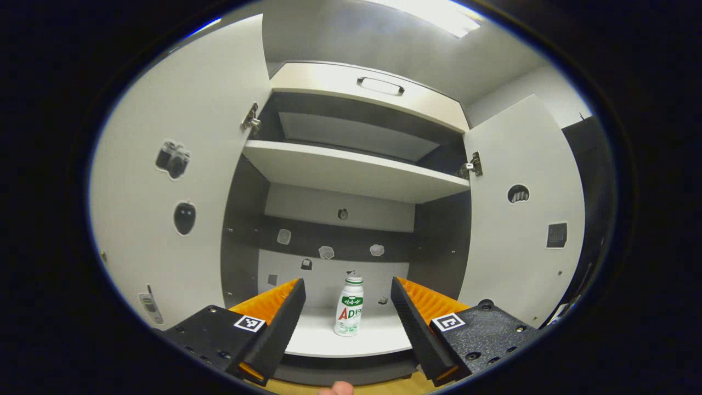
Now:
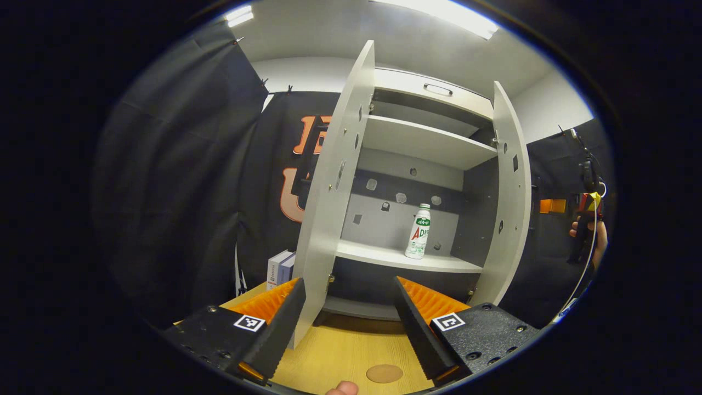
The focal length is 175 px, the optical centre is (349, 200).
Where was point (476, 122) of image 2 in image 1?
[437, 136]
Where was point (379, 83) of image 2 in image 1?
[281, 83]
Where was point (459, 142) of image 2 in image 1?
[411, 175]
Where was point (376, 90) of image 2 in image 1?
[275, 94]
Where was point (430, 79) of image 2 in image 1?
[367, 71]
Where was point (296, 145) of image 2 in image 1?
hidden
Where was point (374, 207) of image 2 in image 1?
[291, 265]
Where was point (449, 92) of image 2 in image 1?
[399, 89]
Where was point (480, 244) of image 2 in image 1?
hidden
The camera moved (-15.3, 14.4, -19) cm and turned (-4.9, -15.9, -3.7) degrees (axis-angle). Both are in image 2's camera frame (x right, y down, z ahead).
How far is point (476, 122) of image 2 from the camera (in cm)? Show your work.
Match in image 1: (437, 136)
Lens distortion: too large to triangulate
Depth by eye ≈ 49.0 cm
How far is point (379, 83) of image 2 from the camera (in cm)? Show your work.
Match in image 1: (281, 83)
Lens distortion: too large to triangulate
Depth by eye ≈ 48.1 cm
